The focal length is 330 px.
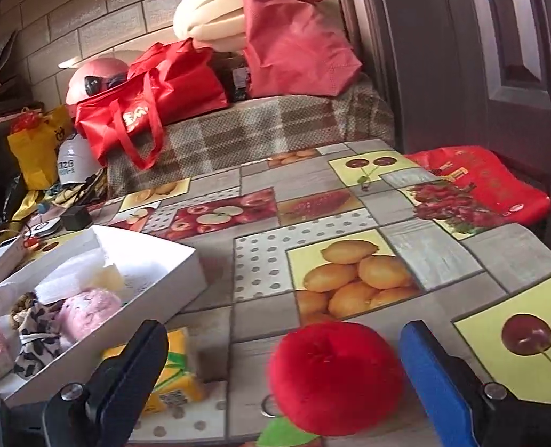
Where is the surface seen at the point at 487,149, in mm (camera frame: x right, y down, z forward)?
(489, -177, 637)

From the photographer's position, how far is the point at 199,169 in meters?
0.794

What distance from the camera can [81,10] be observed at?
87.0 centimetres

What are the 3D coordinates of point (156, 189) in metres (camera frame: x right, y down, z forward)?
(-0.252, -0.073, 0.662)

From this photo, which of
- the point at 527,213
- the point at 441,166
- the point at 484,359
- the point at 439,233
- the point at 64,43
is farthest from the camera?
the point at 64,43

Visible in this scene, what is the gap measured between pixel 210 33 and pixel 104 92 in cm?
31.3

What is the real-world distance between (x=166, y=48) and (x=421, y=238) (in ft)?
2.575

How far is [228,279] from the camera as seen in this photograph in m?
0.314

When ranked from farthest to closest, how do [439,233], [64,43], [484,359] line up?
[64,43] > [439,233] > [484,359]

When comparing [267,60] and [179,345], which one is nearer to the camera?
[179,345]

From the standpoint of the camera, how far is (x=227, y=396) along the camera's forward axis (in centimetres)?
18.7

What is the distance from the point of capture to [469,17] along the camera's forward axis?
537 millimetres

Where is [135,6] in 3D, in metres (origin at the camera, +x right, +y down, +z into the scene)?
(-0.490, -0.762, 0.890)

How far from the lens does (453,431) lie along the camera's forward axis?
0.201 ft

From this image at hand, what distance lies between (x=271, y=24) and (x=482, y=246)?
66.0 centimetres

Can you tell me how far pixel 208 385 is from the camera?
198 millimetres

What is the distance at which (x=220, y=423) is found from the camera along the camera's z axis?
0.549 ft

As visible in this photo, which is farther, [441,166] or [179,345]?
[441,166]

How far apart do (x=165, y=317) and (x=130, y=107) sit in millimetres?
644

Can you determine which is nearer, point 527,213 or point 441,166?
point 527,213

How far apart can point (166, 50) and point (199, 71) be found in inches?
5.18

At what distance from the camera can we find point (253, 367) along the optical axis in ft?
0.679

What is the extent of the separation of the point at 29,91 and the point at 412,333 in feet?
4.777
